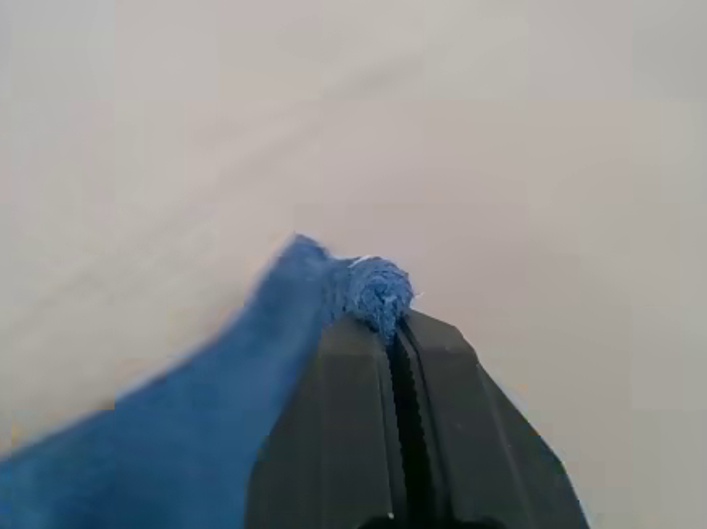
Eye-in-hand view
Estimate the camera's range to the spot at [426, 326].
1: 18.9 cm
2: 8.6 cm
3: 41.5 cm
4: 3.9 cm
2

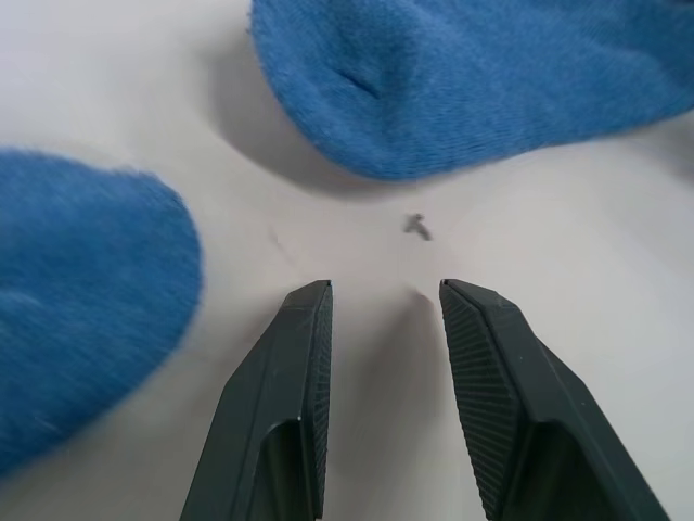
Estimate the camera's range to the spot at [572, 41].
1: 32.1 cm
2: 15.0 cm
2

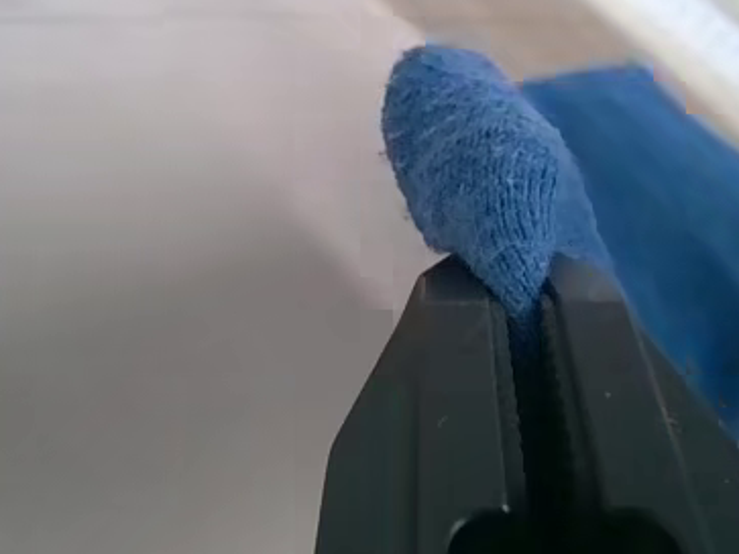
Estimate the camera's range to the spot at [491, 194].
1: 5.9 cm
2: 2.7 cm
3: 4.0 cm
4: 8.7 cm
4

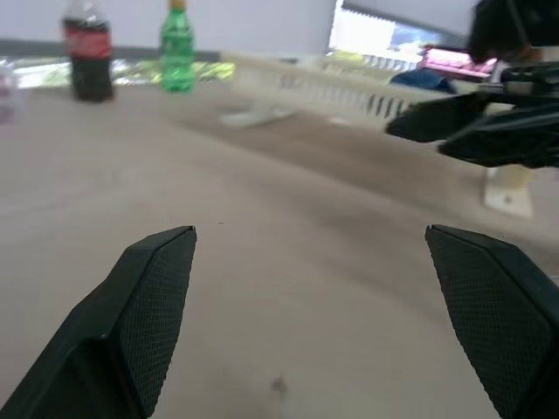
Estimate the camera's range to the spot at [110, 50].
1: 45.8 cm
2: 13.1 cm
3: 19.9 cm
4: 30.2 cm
1

